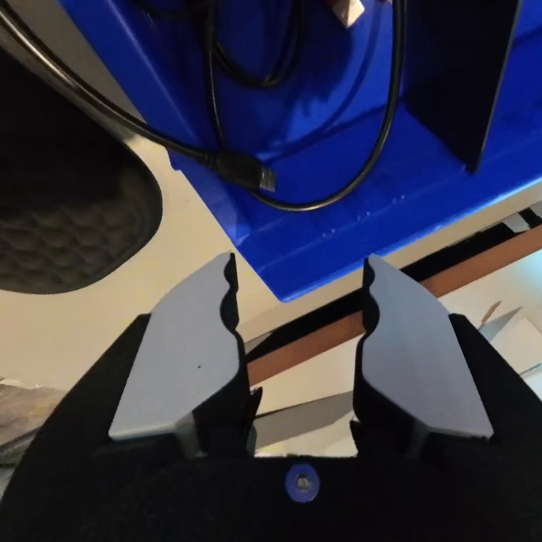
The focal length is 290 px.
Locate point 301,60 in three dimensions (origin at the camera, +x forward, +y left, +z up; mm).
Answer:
(169, -19, 119)

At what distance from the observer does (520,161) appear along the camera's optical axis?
15.7 cm

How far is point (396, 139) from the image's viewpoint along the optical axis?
0.190m

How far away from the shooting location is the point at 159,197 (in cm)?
20.2

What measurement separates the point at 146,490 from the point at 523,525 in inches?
2.34

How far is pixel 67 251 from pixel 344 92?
20.4 cm

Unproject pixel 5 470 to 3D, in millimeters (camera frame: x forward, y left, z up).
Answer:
(2158, 1755, -1345)

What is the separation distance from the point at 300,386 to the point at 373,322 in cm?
39.4

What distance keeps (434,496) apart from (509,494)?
15 mm

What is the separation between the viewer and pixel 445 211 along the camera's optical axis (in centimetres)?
15.9

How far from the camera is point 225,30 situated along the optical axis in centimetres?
15.2

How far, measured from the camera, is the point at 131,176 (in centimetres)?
18.5

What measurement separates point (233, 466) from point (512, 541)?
0.043 meters

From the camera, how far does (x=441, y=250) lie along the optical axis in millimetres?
412

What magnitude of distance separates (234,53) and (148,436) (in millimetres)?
176

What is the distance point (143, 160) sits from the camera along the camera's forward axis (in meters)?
0.192

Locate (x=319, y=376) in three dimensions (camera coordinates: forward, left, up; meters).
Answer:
(0.447, -0.079, -0.164)

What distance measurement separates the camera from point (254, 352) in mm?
438
